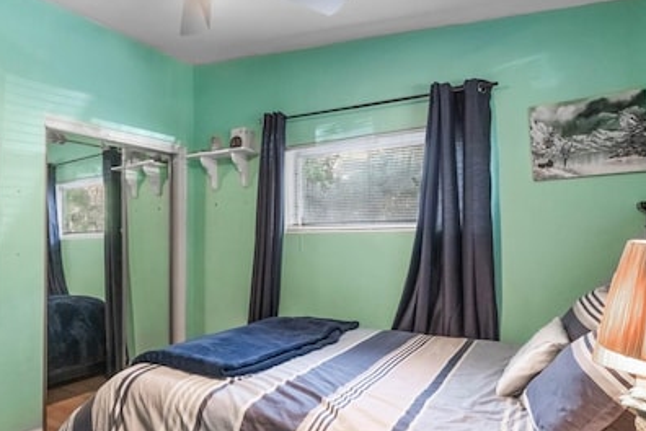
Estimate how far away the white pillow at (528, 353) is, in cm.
159.7
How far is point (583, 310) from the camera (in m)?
1.906
